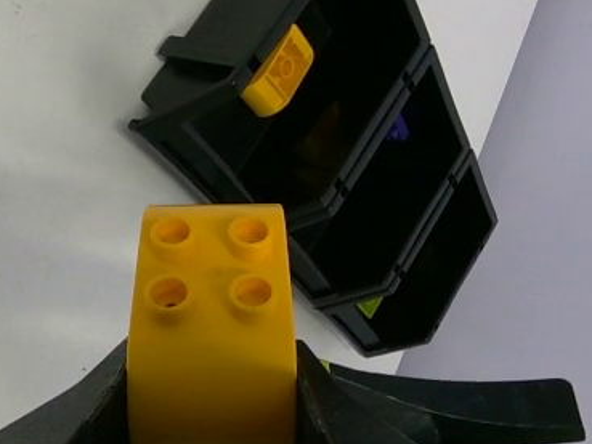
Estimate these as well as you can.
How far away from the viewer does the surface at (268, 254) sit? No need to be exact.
about 13 cm
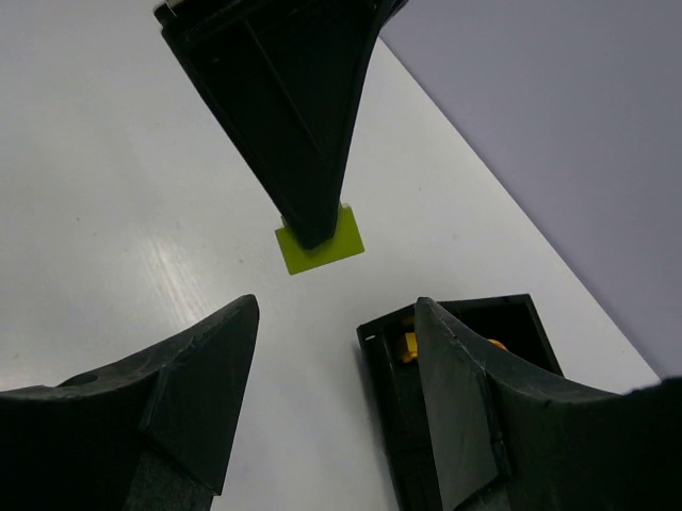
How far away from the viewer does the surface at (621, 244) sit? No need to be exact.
about 53 cm
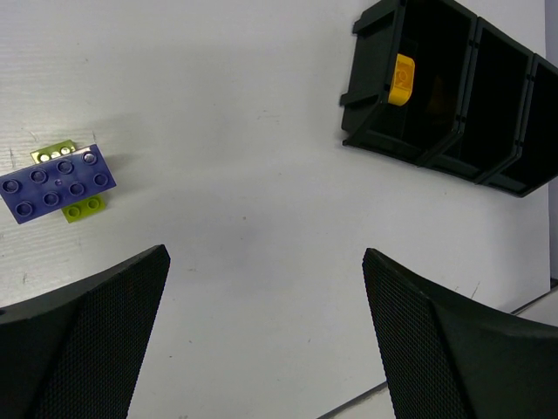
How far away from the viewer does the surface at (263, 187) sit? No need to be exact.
about 38 cm
